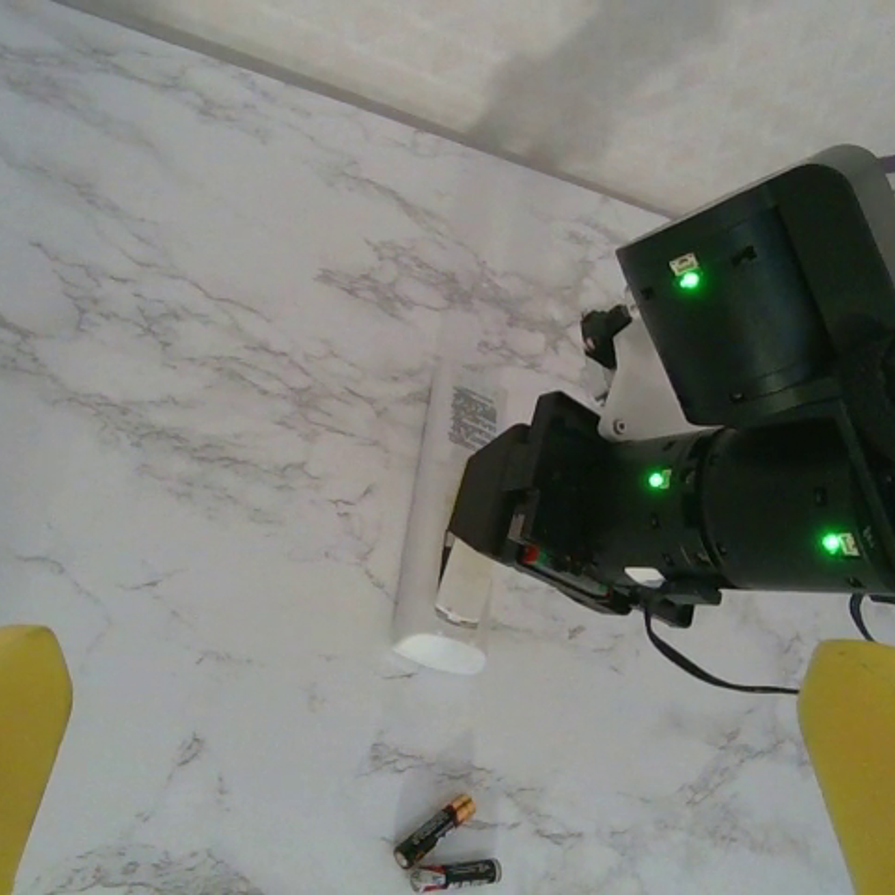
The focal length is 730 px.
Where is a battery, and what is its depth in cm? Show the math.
Location: (416, 847)
Edge pixels: (398, 861), (471, 801)
Span in pixels = √((471 - 398)² + (861 - 801)²) = 94 px
True span ≈ 4.4 cm
Depth = focal length · true span / span in pixels = 730 · 4.4 / 94 = 34.2 cm
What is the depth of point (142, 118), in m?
0.428
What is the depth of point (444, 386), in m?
0.439
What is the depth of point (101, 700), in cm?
28.6
